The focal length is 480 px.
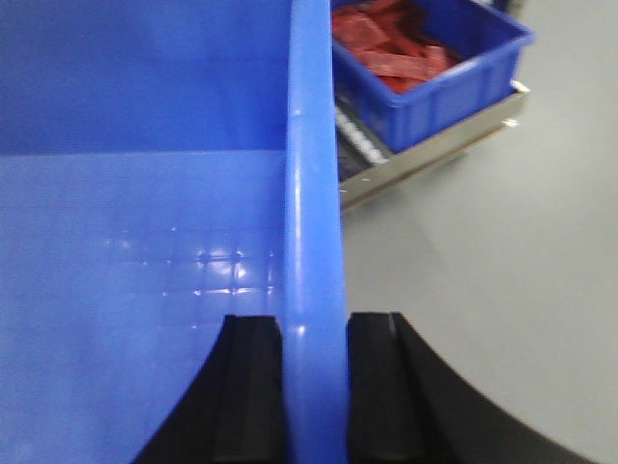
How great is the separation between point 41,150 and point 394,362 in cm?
32.2

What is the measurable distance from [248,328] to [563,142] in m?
1.502

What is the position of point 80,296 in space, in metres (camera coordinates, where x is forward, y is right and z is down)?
(0.293, -0.137, 0.048)

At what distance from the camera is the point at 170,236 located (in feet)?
1.020

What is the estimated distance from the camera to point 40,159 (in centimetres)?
33.8

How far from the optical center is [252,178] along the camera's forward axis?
0.326 meters

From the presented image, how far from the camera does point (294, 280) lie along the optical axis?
0.101m

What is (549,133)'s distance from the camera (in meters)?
1.402

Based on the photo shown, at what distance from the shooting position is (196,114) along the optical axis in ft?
0.999

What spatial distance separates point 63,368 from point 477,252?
122.1 cm

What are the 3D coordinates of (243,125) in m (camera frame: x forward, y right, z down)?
(0.306, -0.040, -0.059)

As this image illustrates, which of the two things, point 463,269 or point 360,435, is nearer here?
point 360,435

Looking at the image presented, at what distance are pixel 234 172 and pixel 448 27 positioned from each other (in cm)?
100.6

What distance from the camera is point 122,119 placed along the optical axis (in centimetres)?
30.6

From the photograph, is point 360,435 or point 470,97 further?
point 470,97

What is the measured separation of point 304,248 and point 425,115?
3.122ft

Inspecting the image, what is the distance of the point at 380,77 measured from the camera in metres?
1.041

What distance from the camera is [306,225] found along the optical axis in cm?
10.6

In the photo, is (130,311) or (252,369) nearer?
(252,369)

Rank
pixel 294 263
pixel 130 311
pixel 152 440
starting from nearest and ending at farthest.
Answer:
pixel 152 440
pixel 294 263
pixel 130 311

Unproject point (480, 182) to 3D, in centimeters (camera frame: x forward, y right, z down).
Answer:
(139.7, 50.9, -10.2)

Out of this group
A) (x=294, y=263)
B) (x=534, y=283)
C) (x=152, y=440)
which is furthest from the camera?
(x=534, y=283)

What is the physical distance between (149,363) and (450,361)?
92.9cm
